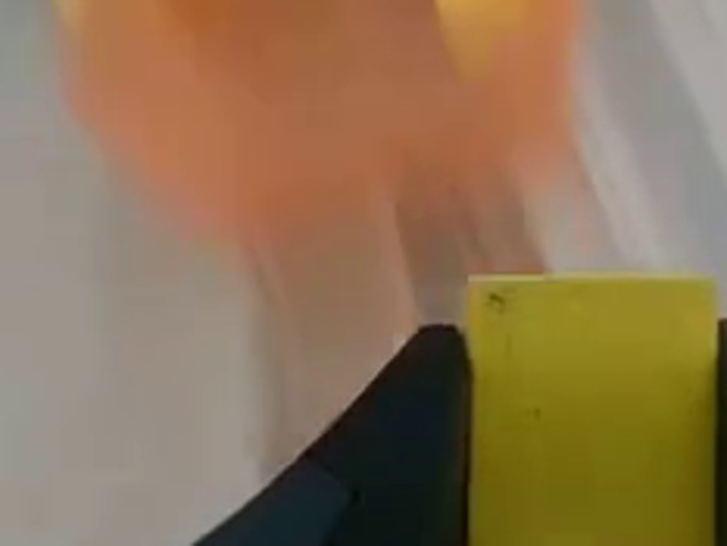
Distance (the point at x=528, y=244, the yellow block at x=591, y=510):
18 centimetres
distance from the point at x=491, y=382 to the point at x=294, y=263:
19 centimetres
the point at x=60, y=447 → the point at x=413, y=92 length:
13 centimetres
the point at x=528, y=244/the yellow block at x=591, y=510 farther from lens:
The point at x=528, y=244
